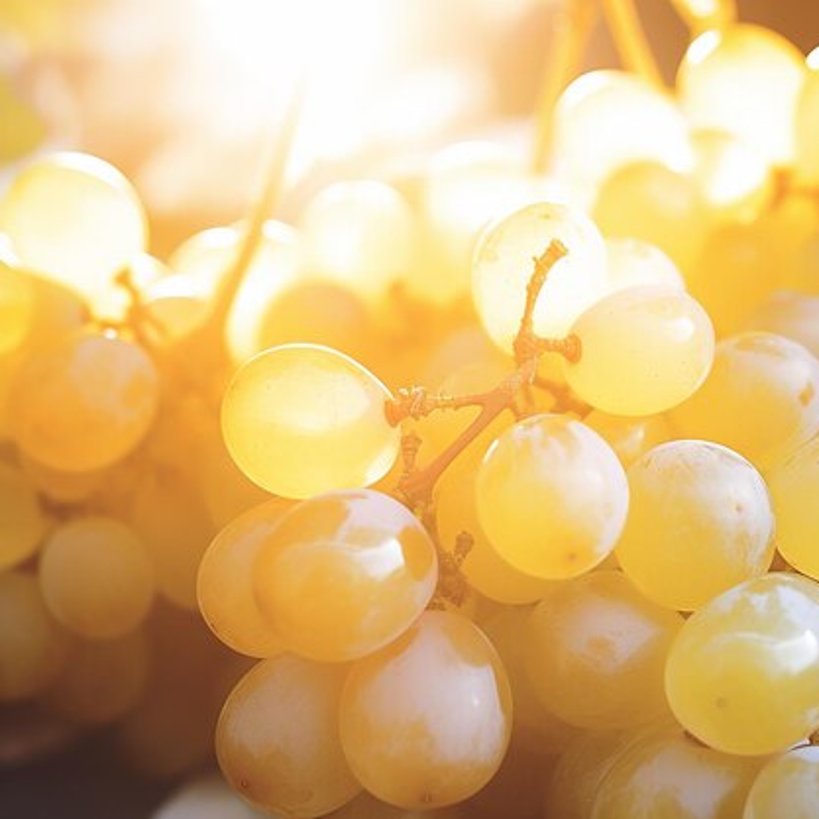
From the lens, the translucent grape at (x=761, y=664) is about 0.204 m away.
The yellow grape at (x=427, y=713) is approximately 0.019 m in width.
